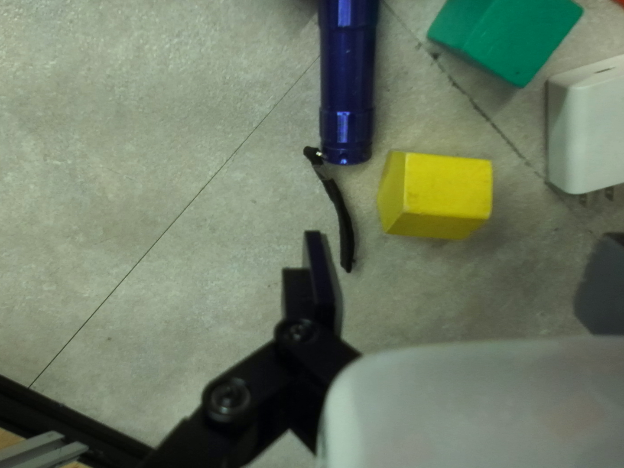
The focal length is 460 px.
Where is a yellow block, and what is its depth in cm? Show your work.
Position in the image: (436, 195)
Edges: (378, 191), (491, 202)
Size in pixels = sqrt((491 - 378)^2 + (202 - 191)^2) = 114 px
True size ≈ 5.1 cm
Depth = focal length * true size / size in pixels = 460 * 5.1 / 114 = 20.6 cm
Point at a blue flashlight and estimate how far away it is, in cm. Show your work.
Position in the image: (346, 82)
Edges: (320, 82), (374, 82)
Size in pixels = 374 - 320 = 54 px
True size ≈ 2.2 cm
Depth = focal length * true size / size in pixels = 460 * 2.2 / 54 = 18.7 cm
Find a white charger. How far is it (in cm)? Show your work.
Position in the image: (604, 123)
Edges: (604, 59), (604, 188)
Size in pixels = 188 - 59 = 129 px
True size ≈ 5.8 cm
Depth = focal length * true size / size in pixels = 460 * 5.8 / 129 = 20.7 cm
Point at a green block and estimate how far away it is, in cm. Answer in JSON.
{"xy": [505, 35], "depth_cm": 16.7}
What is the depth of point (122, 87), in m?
0.211
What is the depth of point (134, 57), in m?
0.205
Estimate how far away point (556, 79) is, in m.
0.209
